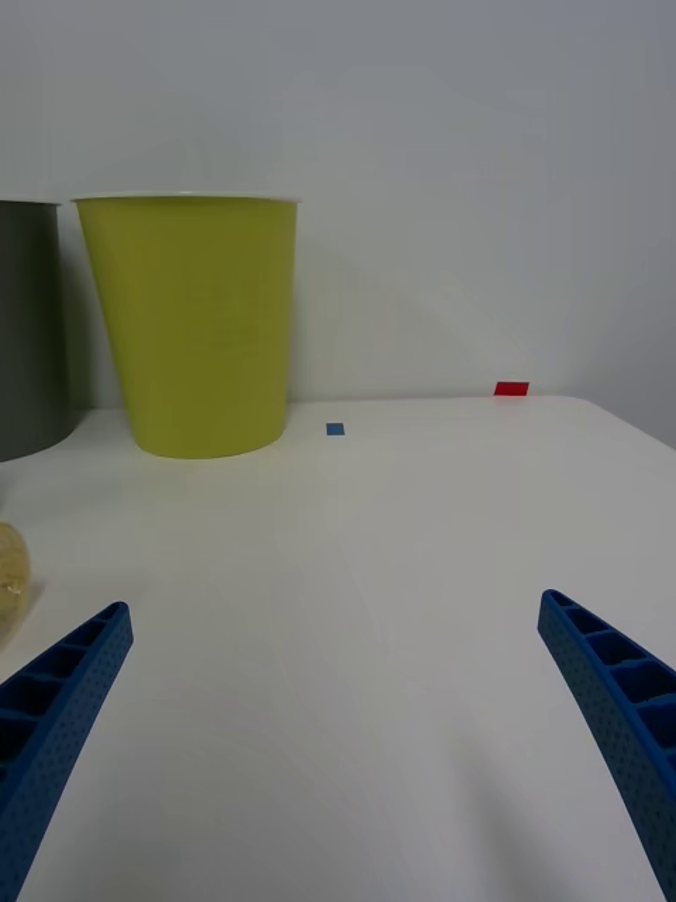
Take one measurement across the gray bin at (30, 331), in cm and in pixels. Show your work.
Physical span ≈ 22.8 cm
Edge pixels: (36, 203), (36, 450)
Span in pixels = 450 − 203 = 247 px
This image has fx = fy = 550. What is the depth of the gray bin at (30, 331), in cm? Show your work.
Depth = focal length × physical span / span in pixels = 550 × 22.8 / 247 = 50.8 cm
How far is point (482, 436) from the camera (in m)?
0.58
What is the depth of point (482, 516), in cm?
42.5
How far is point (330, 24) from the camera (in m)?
0.55
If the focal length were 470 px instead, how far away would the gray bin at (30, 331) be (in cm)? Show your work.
Depth = focal length × physical span / span in pixels = 470 × 22.8 / 247 = 43.4 cm
